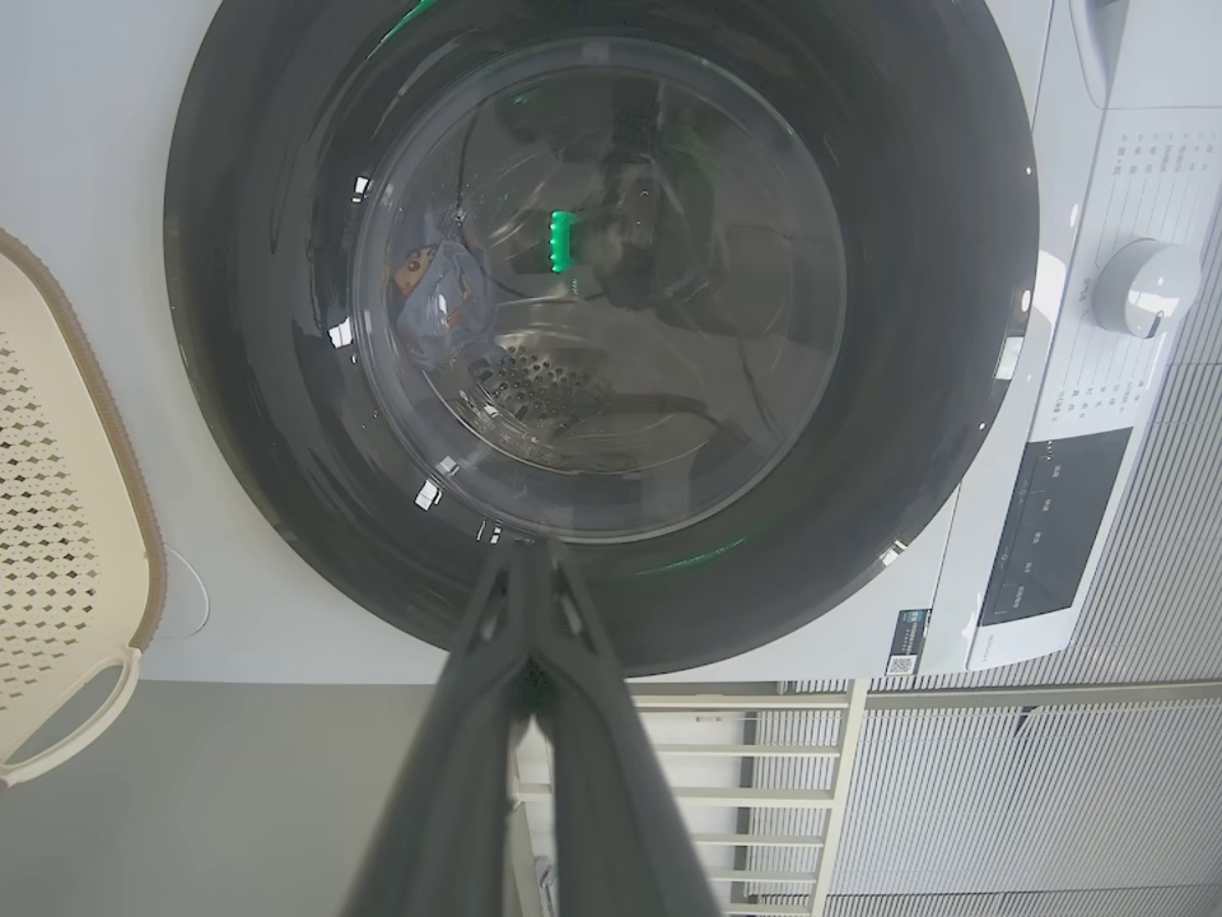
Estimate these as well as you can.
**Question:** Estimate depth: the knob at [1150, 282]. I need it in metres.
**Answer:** 0.371 m

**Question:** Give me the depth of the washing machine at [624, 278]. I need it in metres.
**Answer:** 0.395 m

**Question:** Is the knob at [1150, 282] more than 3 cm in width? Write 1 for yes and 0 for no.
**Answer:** 1

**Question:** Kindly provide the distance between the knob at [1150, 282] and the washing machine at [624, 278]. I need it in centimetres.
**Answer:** 32.7 cm

